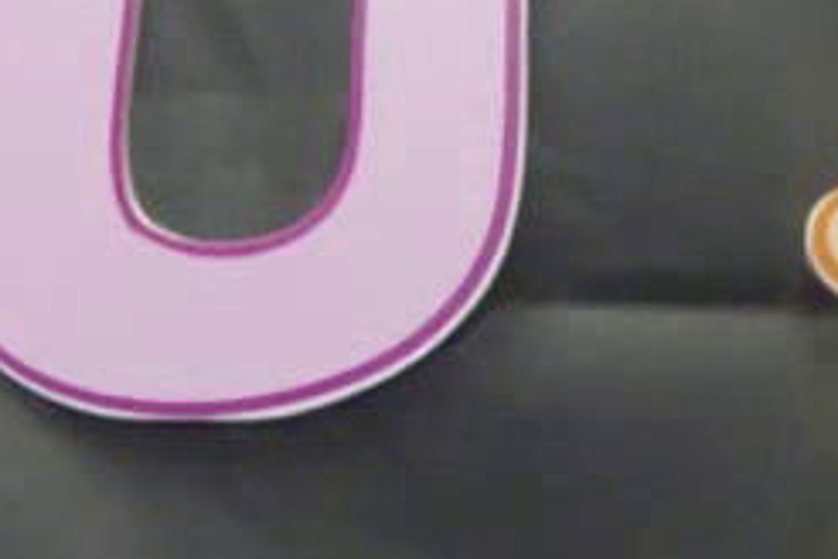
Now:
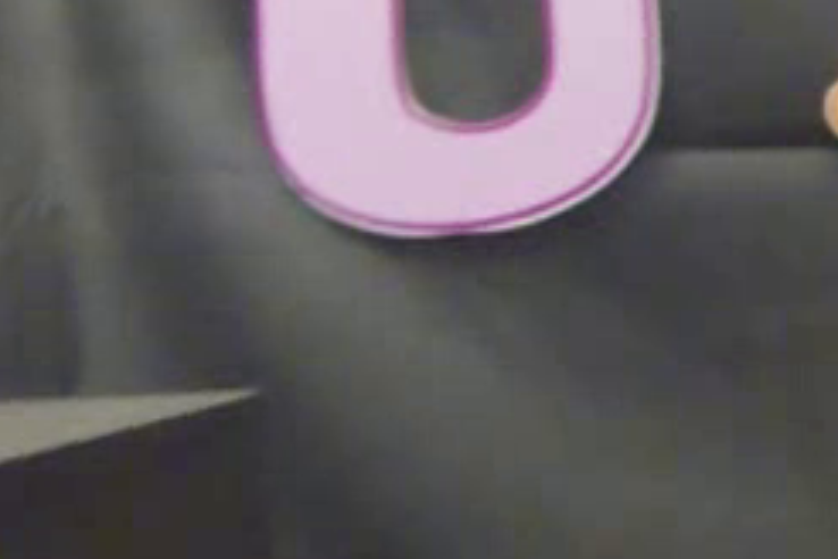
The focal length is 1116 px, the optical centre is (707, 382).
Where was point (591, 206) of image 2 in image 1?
[405, 387]
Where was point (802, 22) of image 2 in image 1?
[769, 97]
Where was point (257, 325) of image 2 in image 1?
out of view
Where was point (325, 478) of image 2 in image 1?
out of view
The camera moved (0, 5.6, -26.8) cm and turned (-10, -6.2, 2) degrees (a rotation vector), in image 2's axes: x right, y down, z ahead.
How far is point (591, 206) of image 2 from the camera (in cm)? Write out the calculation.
Same point in image 1: (405, 387)
Lens distortion: too large to triangulate
Depth: about 66.7 cm
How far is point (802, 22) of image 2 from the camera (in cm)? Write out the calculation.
Same point in image 1: (769, 97)
Lens distortion: too large to triangulate
Depth: about 65.7 cm
